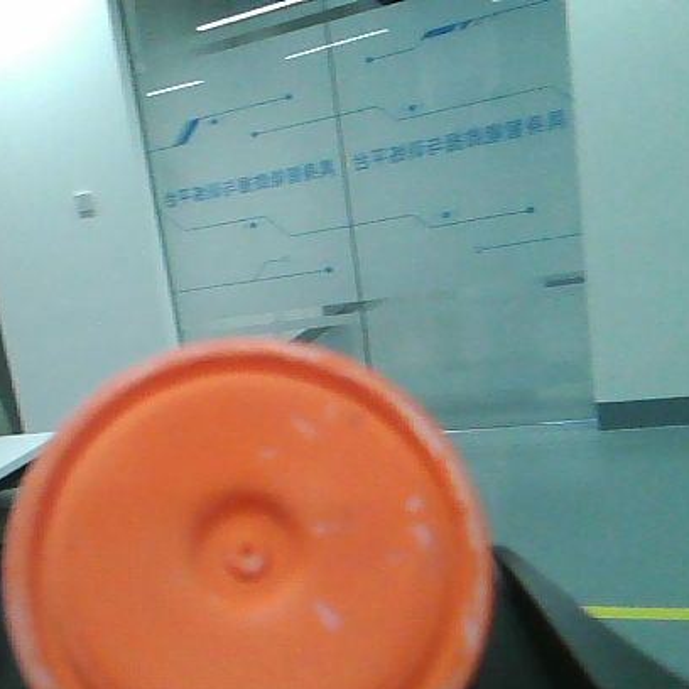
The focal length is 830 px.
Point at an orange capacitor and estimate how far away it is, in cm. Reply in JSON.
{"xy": [249, 556], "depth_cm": 8.4}
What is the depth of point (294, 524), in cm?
8.5
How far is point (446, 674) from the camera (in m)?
0.078
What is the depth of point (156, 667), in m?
0.079
